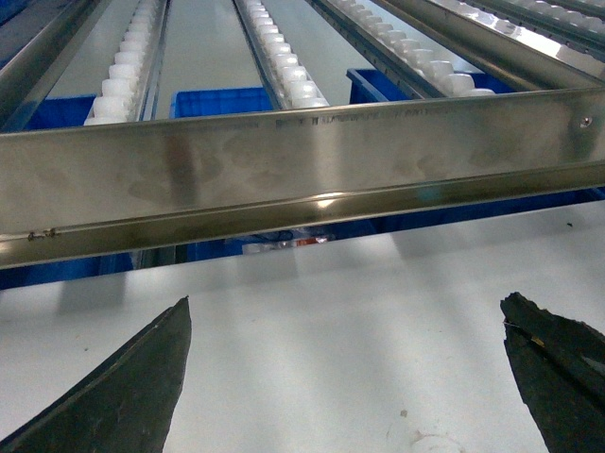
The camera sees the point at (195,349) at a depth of 31.3 cm.
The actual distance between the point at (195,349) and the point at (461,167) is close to 25.7 cm.
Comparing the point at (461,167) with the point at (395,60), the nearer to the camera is the point at (461,167).
